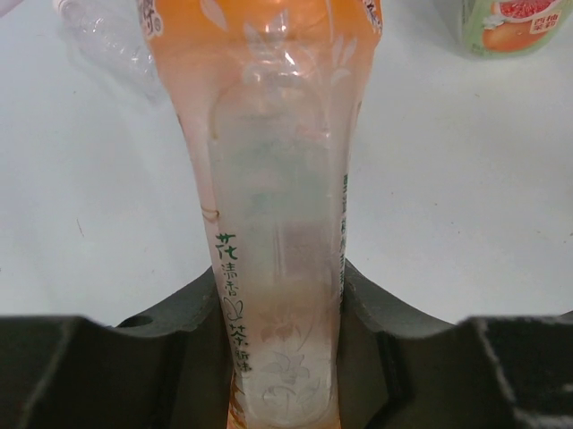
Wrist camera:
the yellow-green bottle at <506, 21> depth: 289 mm
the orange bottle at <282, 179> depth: 80 mm
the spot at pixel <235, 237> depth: 86 mm
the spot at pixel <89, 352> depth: 40 mm
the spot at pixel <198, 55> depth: 70 mm
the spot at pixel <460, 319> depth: 318 mm
